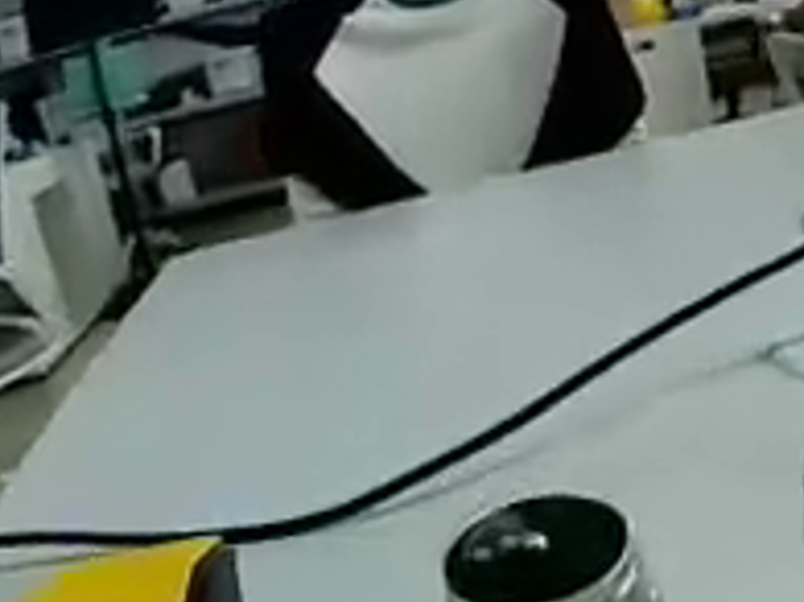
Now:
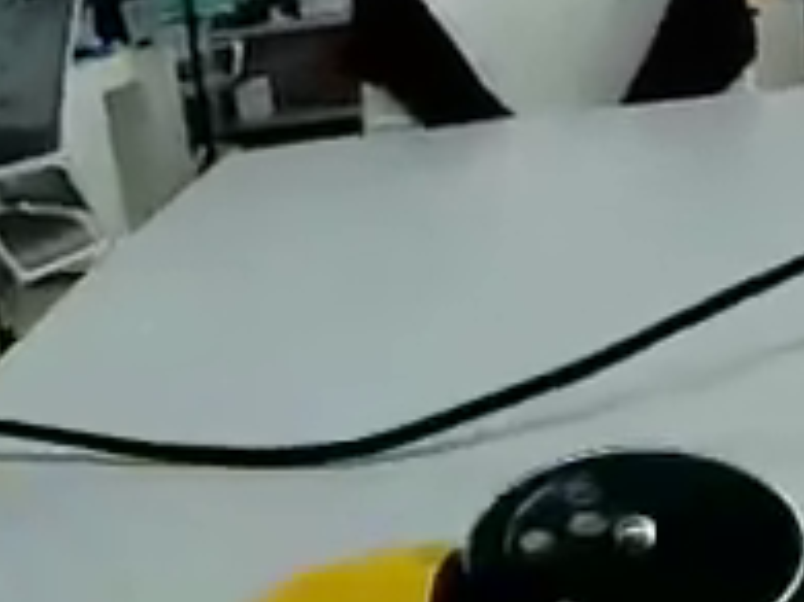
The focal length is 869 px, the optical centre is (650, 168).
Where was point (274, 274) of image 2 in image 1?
[237, 372]
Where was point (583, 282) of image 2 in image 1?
[502, 350]
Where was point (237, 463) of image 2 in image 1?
[242, 538]
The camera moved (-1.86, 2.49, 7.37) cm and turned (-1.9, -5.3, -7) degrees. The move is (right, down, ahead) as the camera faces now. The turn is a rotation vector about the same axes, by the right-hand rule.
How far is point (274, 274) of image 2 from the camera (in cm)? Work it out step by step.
Same point in image 1: (237, 372)
Lens distortion: too large to triangulate
Estimated depth ≈ 46.9 cm
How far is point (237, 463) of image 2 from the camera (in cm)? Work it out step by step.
Same point in image 1: (242, 538)
Lens distortion: too large to triangulate
Estimated depth ≈ 27.0 cm
